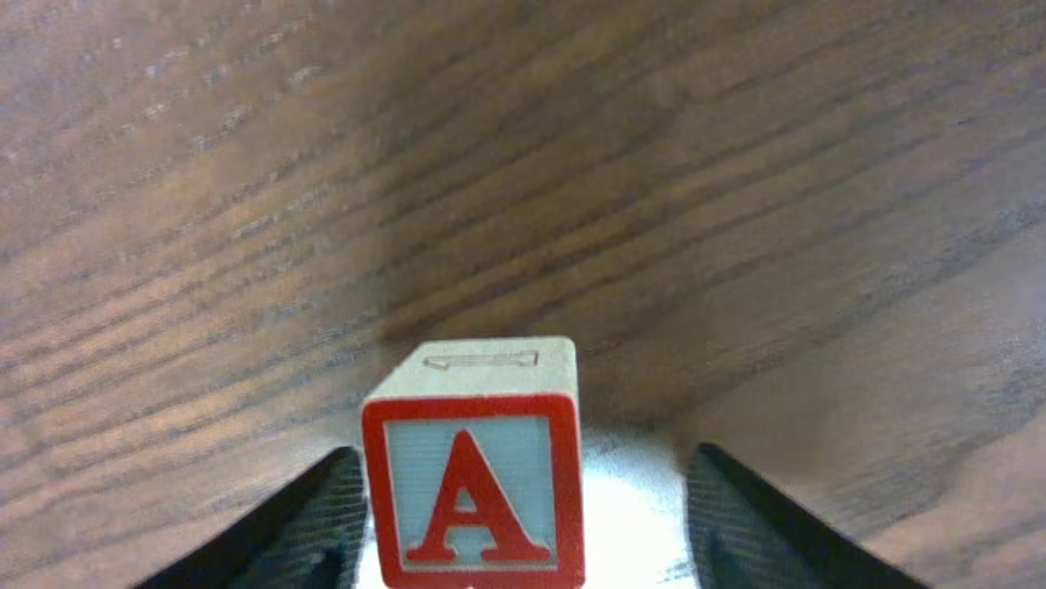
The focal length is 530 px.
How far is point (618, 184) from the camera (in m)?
0.093
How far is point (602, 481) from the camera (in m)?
0.102
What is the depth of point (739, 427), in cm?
9.8
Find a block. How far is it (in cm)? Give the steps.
Position in the image: (469, 411)
Endpoints: (368, 467), (579, 461)
Apparent span = sqrt((579 - 368)**2 + (467 - 461)**2) = 211 px
True span ~ 2.9 cm
Depth = focal length * true span / apparent span = 530 * 2.9 / 211 = 7.3 cm
